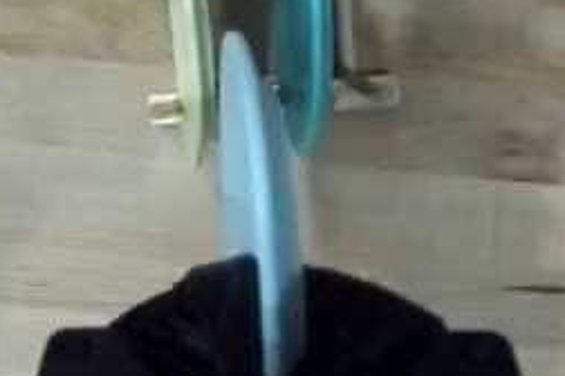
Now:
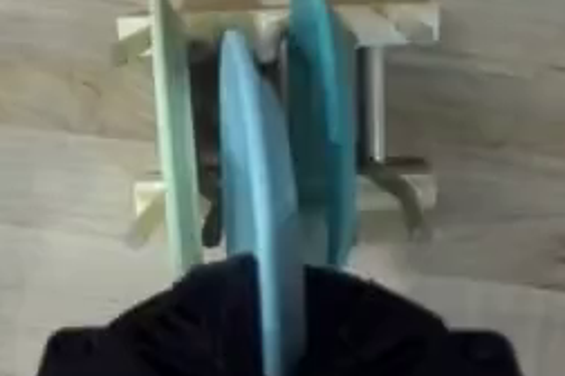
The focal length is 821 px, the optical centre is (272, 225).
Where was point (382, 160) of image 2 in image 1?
[353, 69]
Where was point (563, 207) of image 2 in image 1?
[504, 106]
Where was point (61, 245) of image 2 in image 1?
[85, 160]
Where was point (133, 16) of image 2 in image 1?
out of view
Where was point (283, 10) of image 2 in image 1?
out of view
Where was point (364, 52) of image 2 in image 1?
out of view
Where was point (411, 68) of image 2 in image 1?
out of view
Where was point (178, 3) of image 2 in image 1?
out of view
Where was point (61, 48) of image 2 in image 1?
out of view
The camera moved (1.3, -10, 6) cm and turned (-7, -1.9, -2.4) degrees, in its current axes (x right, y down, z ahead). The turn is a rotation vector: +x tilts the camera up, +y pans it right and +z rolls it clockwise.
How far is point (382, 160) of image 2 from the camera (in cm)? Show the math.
In image 1: (353, 69)
Lens distortion: small
Without the rotation = (353, 69) rotated by (7, 1.9, 2.4) degrees = (392, -34)
Disparity in y = -34 - 160 = -194 px
Pixels from centre = -34 - 225 = -259 px
Depth = (focal length * move down - pixels from centre * move ahead) / disparity = (821 * (-10) - (-259) * 6) / (-194) = (-8210 - (-1554)) / (-194) = -6656 / (-194) = 34.3 cm
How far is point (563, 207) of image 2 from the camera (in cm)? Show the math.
In image 1: (504, 106)
Lens distortion: small
Without the rotation = (504, 106) rotated by (7, 1.9, 2.4) degrees = (547, 10)
Disparity in y = 10 - 207 = -197 px
Pixels from centre = 10 - 225 = -215 px
Depth = (focal length * move down - pixels from centre * move ahead) / disparity = (821 * (-10) - (-215) * 6) / (-197) = (-8210 - (-1290)) / (-197) = -6920 / (-197) = 35.1 cm
